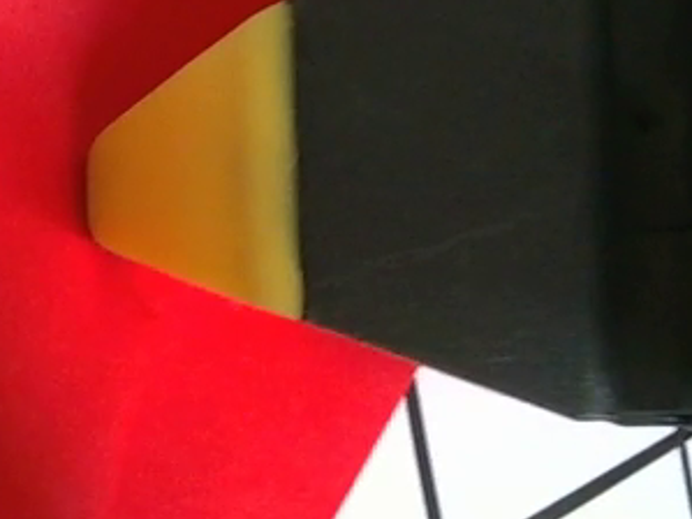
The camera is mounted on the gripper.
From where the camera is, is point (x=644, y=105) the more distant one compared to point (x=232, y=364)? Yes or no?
No.
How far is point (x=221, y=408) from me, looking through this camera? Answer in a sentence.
It's roughly 13.8cm from the lens.
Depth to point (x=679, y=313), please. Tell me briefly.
10.4cm, roughly.
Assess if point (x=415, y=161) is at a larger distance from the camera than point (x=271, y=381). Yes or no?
No.
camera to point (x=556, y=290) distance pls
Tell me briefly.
Estimated at 9.7cm.
